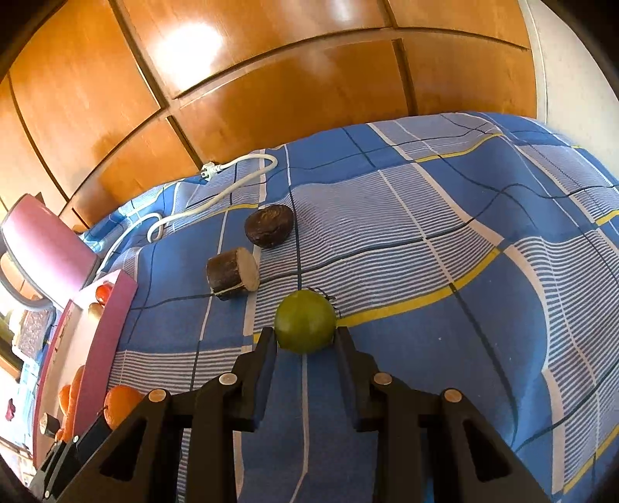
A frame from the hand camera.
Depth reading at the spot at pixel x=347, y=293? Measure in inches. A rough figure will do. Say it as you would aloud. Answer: Six inches
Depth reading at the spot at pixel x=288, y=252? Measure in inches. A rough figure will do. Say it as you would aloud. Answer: Seven inches
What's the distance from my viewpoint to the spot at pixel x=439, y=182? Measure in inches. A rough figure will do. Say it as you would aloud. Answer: Seven inches
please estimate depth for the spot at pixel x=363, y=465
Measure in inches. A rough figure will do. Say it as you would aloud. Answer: Three inches
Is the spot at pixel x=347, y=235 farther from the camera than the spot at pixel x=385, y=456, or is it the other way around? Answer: The spot at pixel x=347, y=235
